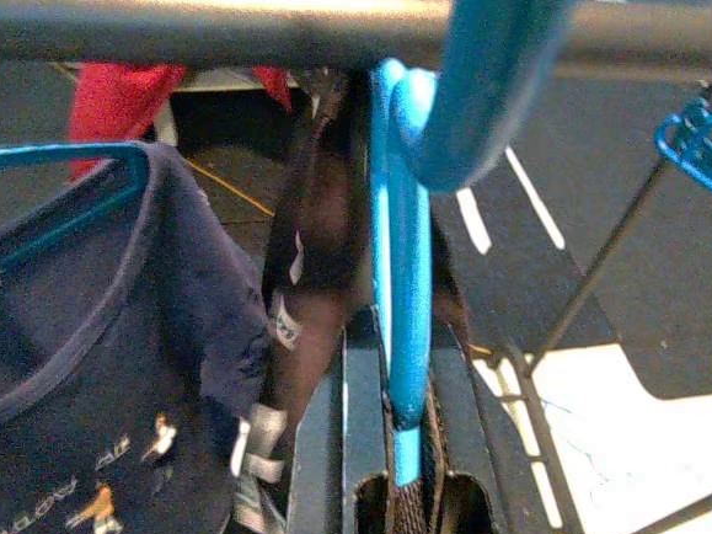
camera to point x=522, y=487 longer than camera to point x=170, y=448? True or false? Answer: false
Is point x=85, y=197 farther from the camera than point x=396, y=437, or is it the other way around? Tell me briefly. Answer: The farther one is point x=85, y=197.
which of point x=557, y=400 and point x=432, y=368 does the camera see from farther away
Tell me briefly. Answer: That's point x=557, y=400.
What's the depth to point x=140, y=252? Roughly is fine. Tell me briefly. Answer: It's about 11 inches away.
